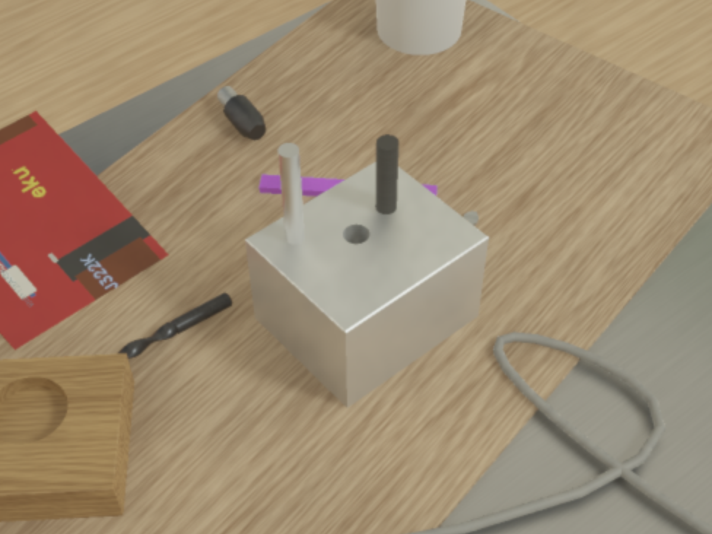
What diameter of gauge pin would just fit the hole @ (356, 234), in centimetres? Roughly 1.2 centimeters
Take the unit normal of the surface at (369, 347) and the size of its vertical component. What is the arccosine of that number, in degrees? Roughly 90 degrees
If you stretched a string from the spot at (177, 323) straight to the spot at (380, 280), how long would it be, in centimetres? Roughly 10.3 centimeters
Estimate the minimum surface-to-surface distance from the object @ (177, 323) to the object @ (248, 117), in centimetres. Roughly 10.5 centimeters
